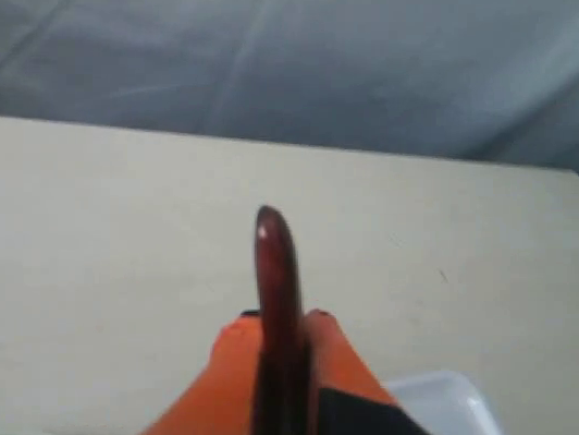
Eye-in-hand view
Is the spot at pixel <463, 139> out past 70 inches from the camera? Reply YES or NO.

NO

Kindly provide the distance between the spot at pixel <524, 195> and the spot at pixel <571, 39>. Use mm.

Just about 223 millimeters.

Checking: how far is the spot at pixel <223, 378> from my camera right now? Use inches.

The spot at pixel <223, 378> sits about 3.5 inches away.

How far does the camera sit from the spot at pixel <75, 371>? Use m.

The spot at pixel <75, 371> sits about 0.322 meters away.

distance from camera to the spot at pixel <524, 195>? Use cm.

About 74.5 centimeters.

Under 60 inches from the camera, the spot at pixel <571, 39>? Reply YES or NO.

YES

